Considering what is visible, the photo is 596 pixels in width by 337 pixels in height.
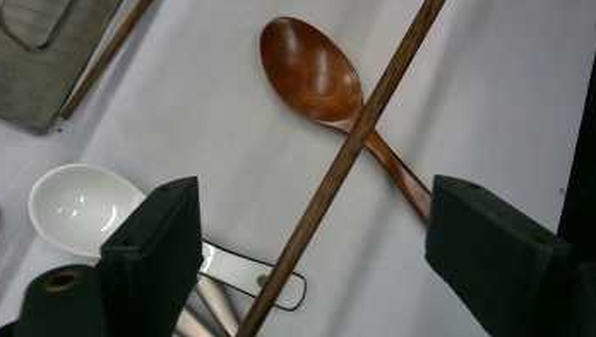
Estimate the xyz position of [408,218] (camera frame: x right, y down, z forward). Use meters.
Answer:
(0.054, 0.025, 0.185)

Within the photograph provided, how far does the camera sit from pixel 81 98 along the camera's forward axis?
20.6 centimetres

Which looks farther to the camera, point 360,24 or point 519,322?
point 360,24

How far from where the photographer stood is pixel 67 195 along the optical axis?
0.173 metres

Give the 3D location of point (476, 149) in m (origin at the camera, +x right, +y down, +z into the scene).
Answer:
(0.092, -0.010, 0.194)

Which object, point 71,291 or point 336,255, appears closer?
point 71,291

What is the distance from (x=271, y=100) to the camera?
0.204 metres

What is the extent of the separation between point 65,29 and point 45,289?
0.175 metres

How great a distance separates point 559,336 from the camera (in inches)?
2.54

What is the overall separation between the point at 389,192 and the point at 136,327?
0.145m

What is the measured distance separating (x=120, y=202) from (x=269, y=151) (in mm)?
78

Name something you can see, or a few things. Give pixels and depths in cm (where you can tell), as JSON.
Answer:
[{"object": "wooden spoon", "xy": [312, 72], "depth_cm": 18.9}, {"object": "chopstick", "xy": [351, 144]}, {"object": "white ceramic spoon", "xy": [81, 207], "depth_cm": 17.5}]

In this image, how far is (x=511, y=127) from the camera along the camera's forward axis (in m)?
0.197

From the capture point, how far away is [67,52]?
0.193m

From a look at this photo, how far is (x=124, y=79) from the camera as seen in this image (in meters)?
0.209

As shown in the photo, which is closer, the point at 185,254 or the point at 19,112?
the point at 185,254

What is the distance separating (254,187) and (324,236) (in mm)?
44

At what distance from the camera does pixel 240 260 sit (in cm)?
16.8
